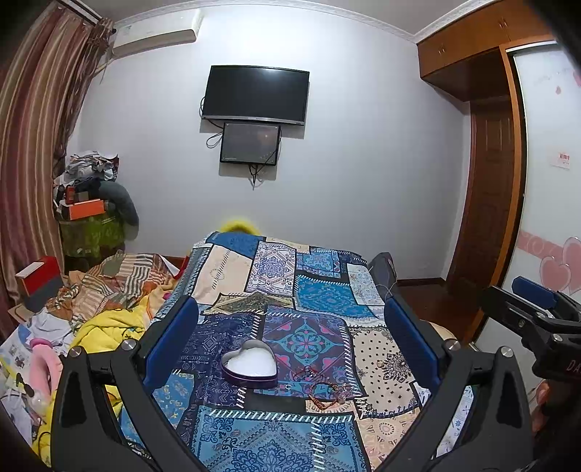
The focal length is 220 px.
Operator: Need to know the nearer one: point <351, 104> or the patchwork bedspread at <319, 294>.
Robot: patchwork bedspread at <319, 294>
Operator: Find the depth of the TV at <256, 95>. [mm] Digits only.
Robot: 1309
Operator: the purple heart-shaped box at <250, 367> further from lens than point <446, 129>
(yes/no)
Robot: No
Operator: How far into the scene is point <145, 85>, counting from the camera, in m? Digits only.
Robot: 1.201
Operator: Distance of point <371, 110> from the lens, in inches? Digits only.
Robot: 58.3
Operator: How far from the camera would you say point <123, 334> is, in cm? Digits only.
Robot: 39.0
